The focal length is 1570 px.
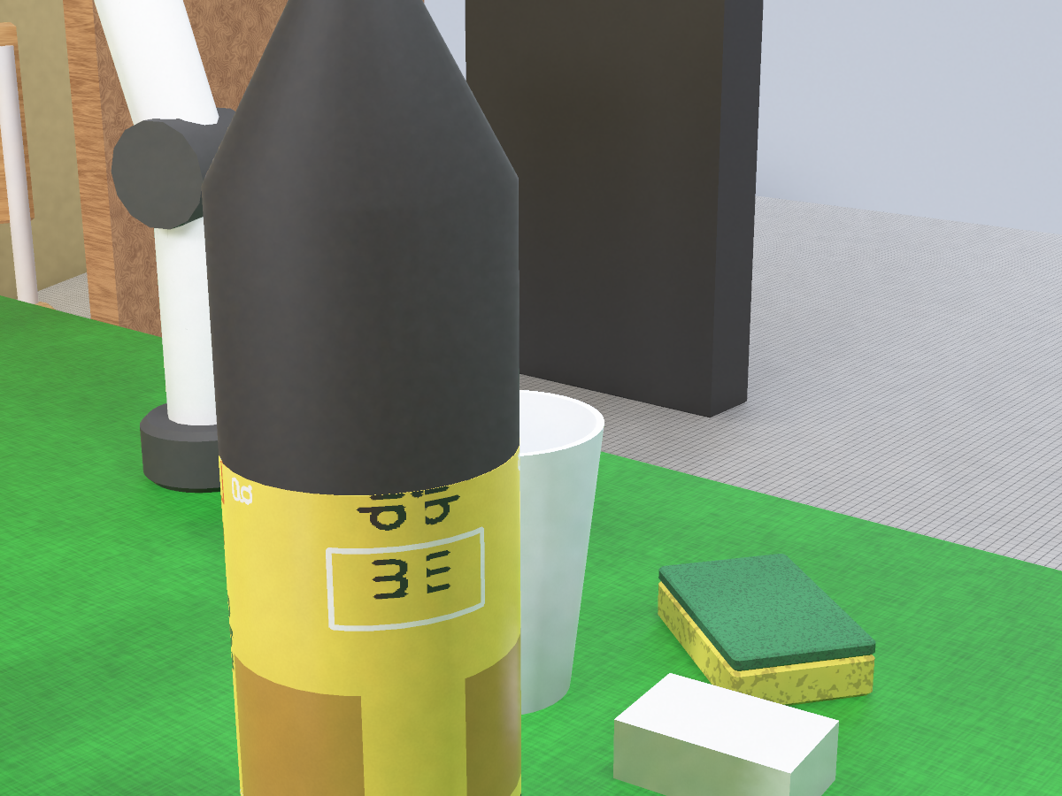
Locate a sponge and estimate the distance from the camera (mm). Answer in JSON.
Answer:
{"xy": [765, 630], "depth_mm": 638}

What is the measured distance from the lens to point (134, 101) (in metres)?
0.817

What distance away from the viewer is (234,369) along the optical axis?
42.5 cm

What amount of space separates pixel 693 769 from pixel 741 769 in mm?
19

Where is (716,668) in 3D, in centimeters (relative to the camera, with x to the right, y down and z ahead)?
(7.5, 10.9, 63.4)

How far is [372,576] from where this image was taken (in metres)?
0.427

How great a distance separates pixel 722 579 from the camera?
27.00 inches

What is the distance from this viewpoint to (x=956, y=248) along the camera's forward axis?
4792 millimetres

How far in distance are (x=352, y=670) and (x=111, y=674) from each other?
256 mm

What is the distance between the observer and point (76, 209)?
14.544ft

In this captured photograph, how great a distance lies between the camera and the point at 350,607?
430mm

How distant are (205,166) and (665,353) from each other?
8.126ft

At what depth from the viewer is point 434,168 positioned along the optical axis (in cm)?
40.5

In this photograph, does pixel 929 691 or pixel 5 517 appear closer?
pixel 929 691

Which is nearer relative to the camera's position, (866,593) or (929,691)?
(929,691)

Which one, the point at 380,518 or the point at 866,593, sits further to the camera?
the point at 866,593

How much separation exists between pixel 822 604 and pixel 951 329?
3.357 m

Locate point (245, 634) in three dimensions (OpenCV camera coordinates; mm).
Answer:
(-82, 68, 451)
